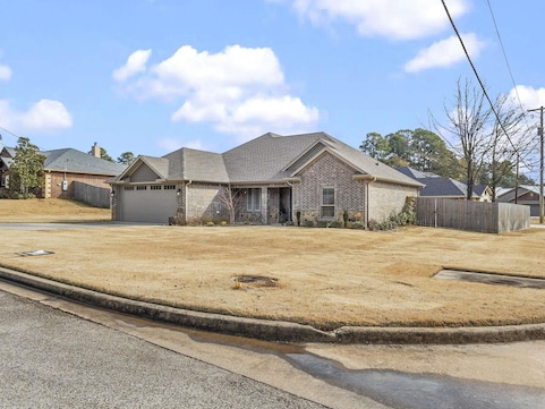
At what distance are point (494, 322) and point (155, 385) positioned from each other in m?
4.09

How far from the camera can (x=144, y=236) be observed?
17096 millimetres

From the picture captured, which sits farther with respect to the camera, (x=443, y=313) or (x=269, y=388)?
(x=443, y=313)

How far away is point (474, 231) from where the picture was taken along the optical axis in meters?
24.9

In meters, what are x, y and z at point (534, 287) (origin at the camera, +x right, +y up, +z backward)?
(4.86, -1.54, -8.31)

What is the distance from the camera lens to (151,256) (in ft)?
35.7

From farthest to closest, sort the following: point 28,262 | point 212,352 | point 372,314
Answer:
point 28,262 > point 372,314 > point 212,352

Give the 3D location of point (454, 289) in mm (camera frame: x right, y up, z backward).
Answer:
(3084, -1439, -7495)

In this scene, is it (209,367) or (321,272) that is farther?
(321,272)

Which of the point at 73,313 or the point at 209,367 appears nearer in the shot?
the point at 209,367

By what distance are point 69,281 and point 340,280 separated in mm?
4830

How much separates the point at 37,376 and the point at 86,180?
1750 inches

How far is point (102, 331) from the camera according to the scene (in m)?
5.12

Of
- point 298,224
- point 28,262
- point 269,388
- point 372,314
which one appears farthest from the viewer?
point 298,224

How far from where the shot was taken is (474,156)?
34725 mm

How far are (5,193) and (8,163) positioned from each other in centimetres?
318

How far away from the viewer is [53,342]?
464cm

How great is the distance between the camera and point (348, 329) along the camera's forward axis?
5019mm

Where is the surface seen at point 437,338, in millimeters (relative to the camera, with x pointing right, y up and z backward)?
(1873, -1519, -5024)

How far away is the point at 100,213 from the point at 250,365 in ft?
120

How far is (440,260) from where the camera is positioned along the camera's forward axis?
11.8 metres

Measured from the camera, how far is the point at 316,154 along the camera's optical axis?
23913mm

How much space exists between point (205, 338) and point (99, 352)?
120 cm
